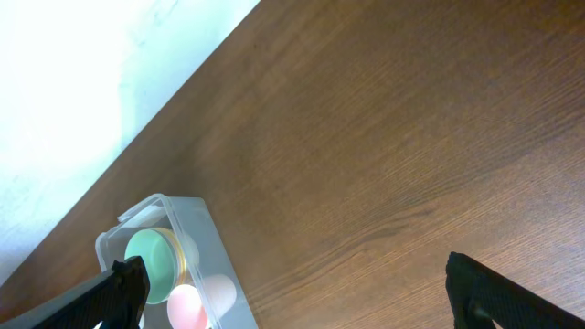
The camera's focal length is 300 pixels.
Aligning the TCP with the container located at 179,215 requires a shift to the left.
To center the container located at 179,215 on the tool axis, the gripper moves 6.7 inches left and 7.4 inches down.
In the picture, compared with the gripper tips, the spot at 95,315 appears lower.
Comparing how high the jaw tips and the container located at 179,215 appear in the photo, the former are lower.
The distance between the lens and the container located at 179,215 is 17.8 inches.
